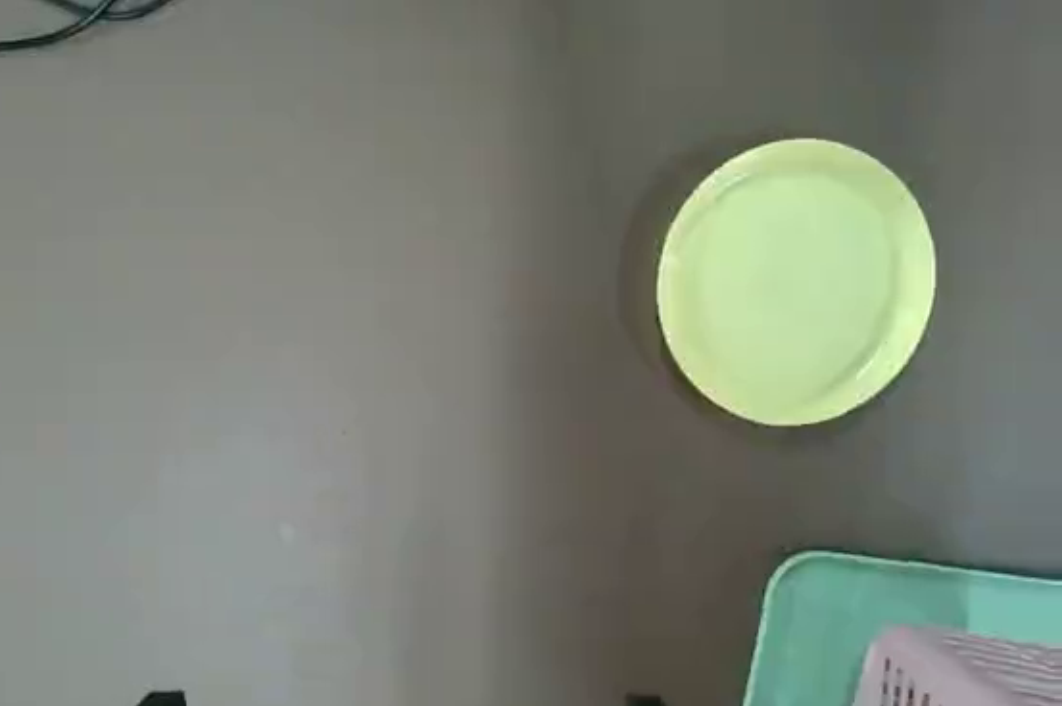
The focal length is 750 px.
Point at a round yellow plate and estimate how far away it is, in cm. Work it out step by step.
Location: (796, 277)
Opposite edges: (796, 141), (796, 424)
Size in the image = 424 - 141 = 283 px
Real size ≈ 18.7 cm
Distance from the camera = focal length × real size / size in the image = 750 × 18.7 / 283 = 49.6 cm
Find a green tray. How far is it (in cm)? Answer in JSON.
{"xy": [828, 603], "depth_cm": 54.0}
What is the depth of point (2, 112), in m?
0.49
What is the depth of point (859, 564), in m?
0.54
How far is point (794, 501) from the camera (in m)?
0.53
